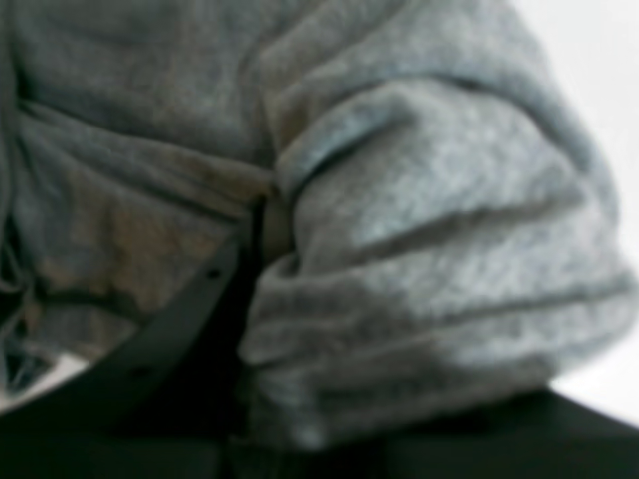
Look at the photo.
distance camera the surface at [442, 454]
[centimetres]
Roughly 3.8 centimetres from the viewpoint.
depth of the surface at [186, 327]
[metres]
0.066 metres or so.
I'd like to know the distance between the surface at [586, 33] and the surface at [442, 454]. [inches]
Straight line: 7.3 inches.
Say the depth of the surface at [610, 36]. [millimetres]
Somewhere near 155 millimetres.
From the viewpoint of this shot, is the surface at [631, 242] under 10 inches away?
yes
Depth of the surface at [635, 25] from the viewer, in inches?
Approximately 6.0 inches.
